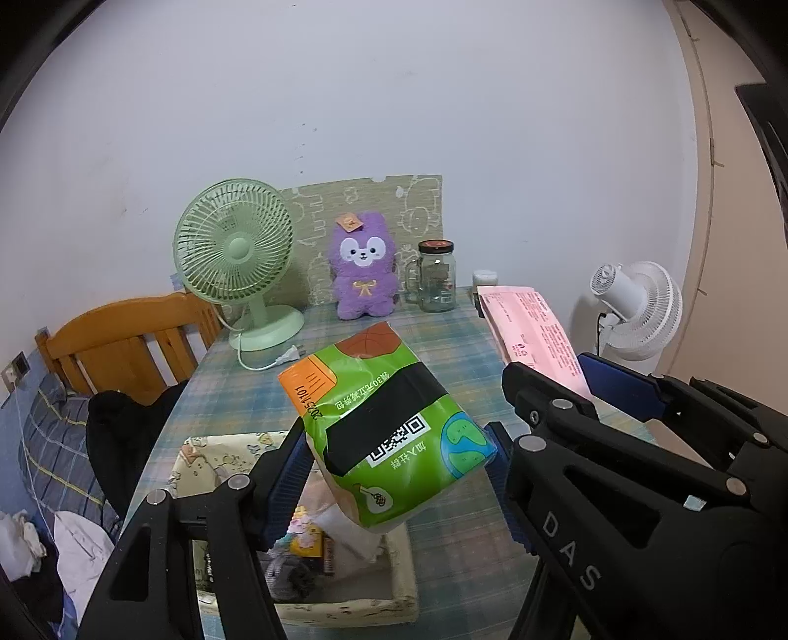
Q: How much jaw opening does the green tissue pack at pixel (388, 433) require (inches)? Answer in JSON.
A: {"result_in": 2.1}
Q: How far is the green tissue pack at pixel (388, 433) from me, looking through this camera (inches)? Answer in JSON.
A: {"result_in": 3.8}
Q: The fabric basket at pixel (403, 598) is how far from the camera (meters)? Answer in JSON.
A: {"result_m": 0.124}
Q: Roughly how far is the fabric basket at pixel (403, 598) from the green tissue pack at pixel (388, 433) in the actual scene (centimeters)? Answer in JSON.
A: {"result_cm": 11.4}
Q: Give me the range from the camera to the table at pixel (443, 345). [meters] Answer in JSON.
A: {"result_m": 0.519}
